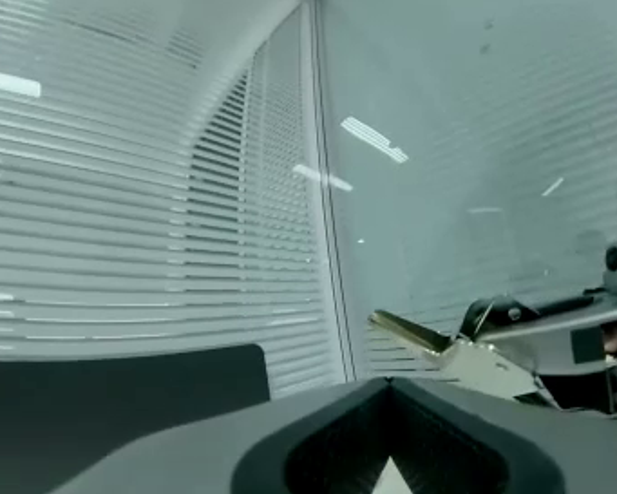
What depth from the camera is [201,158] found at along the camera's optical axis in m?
0.530

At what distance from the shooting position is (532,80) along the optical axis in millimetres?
346

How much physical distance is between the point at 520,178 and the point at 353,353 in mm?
516

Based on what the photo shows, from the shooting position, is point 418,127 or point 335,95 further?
point 335,95

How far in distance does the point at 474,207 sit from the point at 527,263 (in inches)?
5.59

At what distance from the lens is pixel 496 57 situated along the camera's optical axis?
1.328ft

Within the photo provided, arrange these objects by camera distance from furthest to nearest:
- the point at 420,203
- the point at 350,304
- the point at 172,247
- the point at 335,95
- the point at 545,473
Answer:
1. the point at 335,95
2. the point at 350,304
3. the point at 420,203
4. the point at 172,247
5. the point at 545,473

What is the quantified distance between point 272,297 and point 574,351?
0.503 m

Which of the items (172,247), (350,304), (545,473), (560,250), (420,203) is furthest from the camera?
(350,304)

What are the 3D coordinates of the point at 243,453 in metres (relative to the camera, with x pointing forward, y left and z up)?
(0.060, 0.019, -0.049)

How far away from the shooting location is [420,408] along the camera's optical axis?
7.7 cm

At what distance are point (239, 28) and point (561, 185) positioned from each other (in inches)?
34.69

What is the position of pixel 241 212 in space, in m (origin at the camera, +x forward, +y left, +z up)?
(0.561, 0.134, 0.067)

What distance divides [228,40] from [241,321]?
0.685 metres

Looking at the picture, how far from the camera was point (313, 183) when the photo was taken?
71.8 centimetres

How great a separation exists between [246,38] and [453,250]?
78.2 centimetres

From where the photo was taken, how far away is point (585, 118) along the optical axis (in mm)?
272

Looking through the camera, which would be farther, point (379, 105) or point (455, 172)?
point (379, 105)

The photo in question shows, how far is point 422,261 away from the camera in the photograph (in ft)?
1.663

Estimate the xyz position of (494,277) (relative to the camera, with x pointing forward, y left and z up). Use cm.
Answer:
(38.9, -31.3, -5.4)

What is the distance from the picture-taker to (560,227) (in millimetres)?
307

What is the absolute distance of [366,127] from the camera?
669 mm

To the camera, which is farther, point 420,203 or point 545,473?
point 420,203
